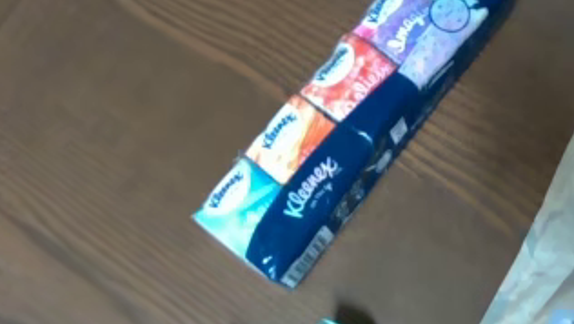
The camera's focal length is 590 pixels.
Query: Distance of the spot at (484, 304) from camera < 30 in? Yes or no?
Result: yes
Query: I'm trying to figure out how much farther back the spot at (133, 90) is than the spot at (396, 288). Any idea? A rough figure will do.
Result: That's about 4 in.
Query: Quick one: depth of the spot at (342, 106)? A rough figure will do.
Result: It's roughly 15 in from the lens.
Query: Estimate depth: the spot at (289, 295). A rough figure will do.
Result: Looks like 16 in.
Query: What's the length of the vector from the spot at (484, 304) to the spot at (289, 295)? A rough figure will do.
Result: I'd say 5 in.
